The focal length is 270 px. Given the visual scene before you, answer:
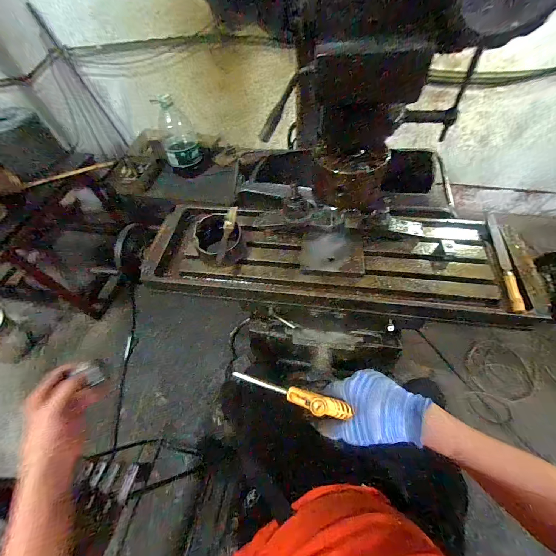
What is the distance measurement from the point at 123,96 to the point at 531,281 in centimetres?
215.8

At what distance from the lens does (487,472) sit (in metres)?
0.29

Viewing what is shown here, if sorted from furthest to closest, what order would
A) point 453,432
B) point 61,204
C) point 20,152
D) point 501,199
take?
point 501,199
point 61,204
point 20,152
point 453,432

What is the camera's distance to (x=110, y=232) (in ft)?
5.11

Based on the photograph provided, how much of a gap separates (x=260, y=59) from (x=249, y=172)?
3.244 feet

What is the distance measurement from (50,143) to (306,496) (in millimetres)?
1730

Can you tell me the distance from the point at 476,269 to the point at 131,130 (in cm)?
207.9

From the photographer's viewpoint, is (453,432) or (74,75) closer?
(453,432)

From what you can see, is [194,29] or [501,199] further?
[501,199]

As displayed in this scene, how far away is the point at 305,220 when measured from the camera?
57.2cm

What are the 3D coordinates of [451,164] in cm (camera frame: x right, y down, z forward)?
(104.3, -68.4, 159.8)

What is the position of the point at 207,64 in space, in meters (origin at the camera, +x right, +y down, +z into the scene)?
(-0.382, -1.154, 1.434)

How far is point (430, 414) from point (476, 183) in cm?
192.8

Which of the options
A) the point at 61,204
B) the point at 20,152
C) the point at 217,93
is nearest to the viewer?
the point at 20,152

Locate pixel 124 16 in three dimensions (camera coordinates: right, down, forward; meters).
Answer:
(-0.794, -1.351, 1.376)

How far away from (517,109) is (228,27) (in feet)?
4.95

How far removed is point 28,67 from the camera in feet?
4.75

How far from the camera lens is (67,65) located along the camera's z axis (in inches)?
59.25

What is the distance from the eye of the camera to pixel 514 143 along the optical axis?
1.49 meters

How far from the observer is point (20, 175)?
1181mm

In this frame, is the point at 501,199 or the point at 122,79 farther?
the point at 501,199

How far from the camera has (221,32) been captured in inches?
51.37

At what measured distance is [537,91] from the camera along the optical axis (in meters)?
1.29
